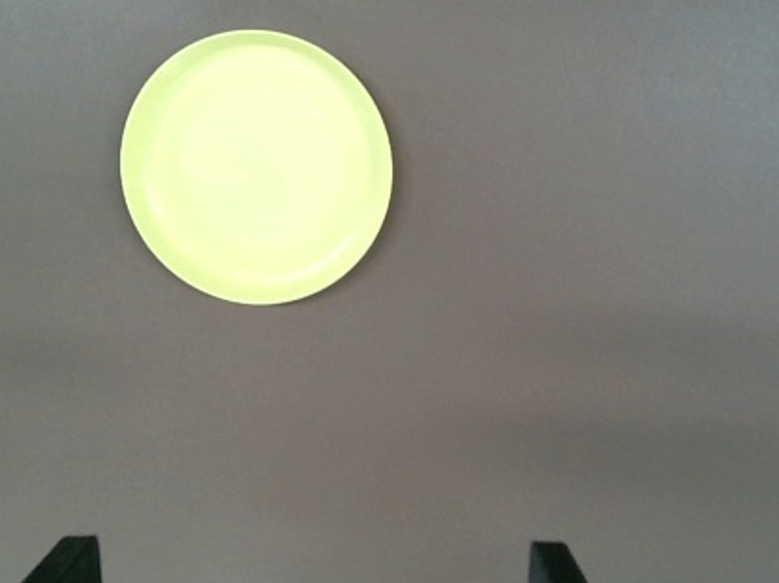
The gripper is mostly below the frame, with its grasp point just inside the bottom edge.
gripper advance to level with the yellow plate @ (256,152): 359 mm.
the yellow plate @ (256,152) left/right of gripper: Left.
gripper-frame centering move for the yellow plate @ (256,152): Left 66 mm, then up 119 mm.
